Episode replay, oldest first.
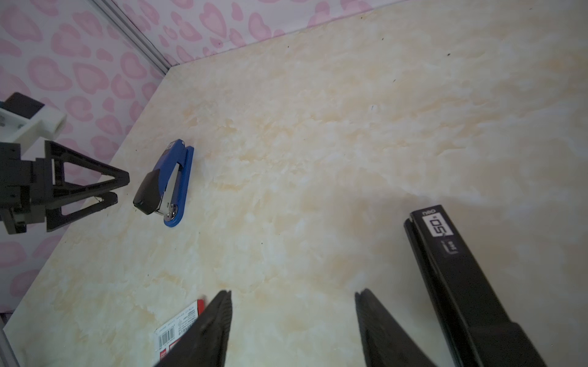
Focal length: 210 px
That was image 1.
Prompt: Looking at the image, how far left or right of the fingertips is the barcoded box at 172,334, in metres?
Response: Left by 0.141 m

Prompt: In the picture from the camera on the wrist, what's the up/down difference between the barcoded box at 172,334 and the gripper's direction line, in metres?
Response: Down by 0.174 m

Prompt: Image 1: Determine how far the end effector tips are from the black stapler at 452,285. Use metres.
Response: 0.117 m

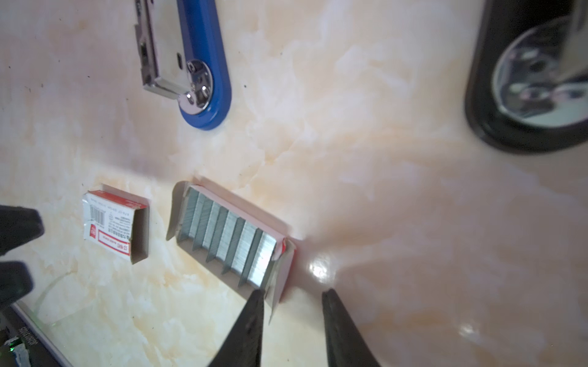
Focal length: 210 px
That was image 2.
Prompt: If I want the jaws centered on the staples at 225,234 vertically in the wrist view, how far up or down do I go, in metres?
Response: Up by 0.004 m

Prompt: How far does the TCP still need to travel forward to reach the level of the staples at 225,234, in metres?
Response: 0.039 m

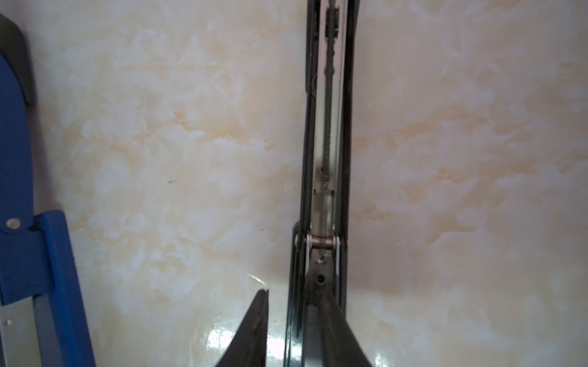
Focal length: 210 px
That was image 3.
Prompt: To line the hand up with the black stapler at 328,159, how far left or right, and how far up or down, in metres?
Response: Right by 0.019 m / up by 0.052 m

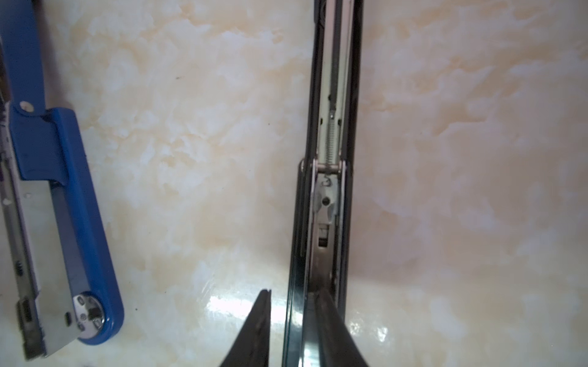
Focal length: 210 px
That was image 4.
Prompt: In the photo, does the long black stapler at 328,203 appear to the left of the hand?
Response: No

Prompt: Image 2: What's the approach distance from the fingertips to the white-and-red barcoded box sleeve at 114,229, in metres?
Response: 0.067 m

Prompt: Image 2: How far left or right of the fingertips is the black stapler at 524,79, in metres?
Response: Right by 0.072 m

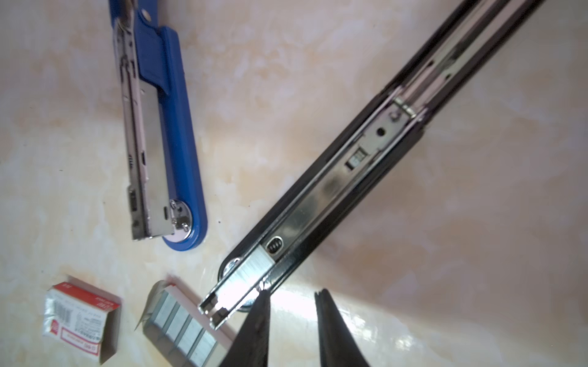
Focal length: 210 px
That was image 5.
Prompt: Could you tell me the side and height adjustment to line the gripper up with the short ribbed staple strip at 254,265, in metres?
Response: Left by 0.018 m / up by 0.007 m

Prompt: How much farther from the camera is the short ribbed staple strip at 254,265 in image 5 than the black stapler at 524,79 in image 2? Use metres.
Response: 0.041 m

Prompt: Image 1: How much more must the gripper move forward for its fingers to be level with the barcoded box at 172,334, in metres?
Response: 0.084 m

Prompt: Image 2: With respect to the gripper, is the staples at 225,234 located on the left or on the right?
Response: Left

